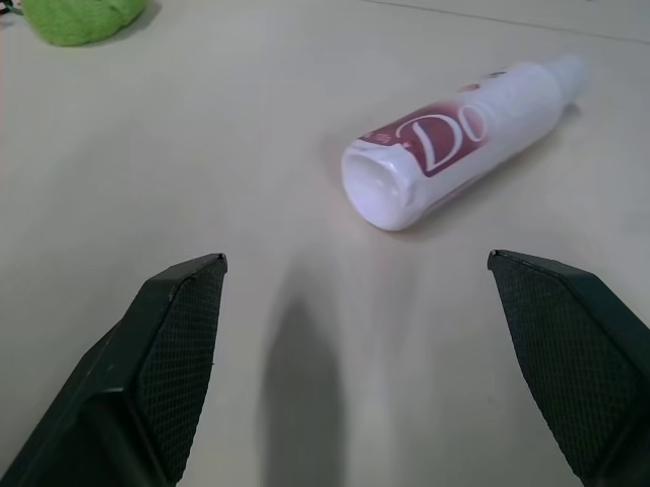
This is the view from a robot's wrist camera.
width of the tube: 3 centimetres
